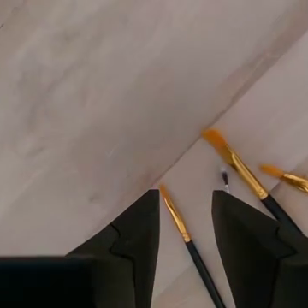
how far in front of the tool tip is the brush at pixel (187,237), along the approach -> 26 millimeters from the fingertips.
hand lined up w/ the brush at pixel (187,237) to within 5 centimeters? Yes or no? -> Yes
